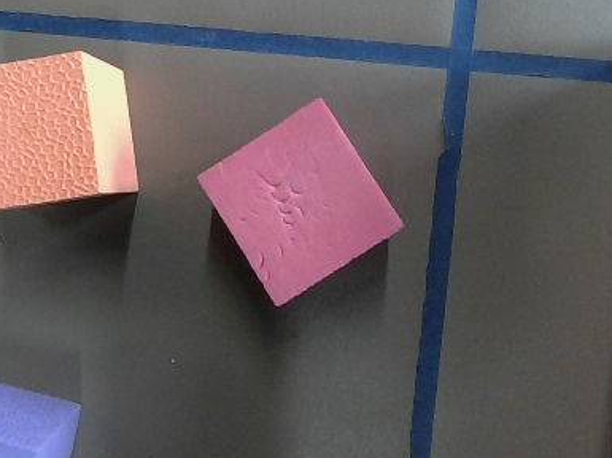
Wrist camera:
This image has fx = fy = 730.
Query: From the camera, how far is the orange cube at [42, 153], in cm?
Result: Roughly 30.3cm
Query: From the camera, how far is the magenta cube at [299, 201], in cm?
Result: Roughly 29.2cm
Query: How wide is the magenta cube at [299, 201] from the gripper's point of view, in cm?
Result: Roughly 5.9cm
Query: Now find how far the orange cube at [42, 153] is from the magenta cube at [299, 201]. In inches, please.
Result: Roughly 4.2in
